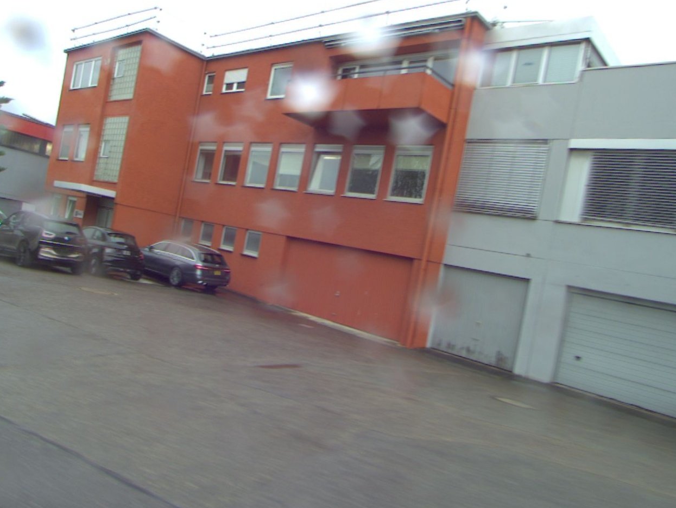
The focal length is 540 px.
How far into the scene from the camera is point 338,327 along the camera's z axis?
17482mm

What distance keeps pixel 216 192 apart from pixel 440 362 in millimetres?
12319

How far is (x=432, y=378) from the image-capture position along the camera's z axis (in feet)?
32.2

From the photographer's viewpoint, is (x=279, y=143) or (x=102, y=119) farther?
(x=102, y=119)

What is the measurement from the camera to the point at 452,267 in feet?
53.4

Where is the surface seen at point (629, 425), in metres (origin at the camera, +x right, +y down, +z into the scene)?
(5.48, 3.12, 10.50)

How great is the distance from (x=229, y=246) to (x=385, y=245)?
7609mm

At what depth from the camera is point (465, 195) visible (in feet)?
52.7

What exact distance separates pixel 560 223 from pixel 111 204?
59.8ft

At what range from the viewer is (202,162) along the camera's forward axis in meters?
24.1

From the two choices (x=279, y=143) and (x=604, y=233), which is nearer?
(x=604, y=233)

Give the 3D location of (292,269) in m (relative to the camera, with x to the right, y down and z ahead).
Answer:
(-1.66, 0.55, 19.43)

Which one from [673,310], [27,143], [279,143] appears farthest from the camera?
[27,143]

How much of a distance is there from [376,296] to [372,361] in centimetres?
689

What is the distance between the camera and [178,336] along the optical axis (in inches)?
312

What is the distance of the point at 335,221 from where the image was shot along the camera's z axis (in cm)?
1816

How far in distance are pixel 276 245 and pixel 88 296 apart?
948 cm

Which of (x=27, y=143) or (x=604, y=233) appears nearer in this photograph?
(x=604, y=233)

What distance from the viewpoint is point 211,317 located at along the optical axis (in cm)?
1171

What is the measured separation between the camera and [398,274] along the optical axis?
16649 mm

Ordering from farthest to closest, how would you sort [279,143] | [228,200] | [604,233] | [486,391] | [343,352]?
[228,200] → [279,143] → [604,233] → [343,352] → [486,391]

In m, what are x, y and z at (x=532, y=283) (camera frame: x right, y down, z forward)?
(5.14, 0.75, 14.62)

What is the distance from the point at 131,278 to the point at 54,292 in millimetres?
7890
